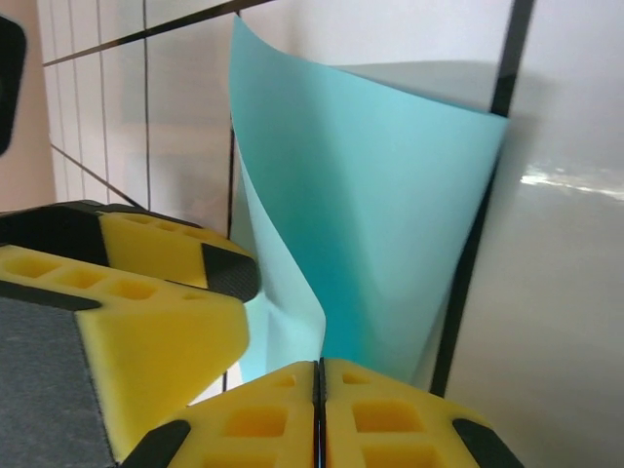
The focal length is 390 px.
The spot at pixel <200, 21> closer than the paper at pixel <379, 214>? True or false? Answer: false
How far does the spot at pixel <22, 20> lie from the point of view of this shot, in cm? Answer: 49.6 cm
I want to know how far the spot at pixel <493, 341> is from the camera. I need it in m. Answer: 0.078 m
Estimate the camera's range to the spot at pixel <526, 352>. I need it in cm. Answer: 7.3 cm
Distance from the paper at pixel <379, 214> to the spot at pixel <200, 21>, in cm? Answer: 12.1 cm
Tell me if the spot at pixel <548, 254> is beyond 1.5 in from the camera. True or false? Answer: true
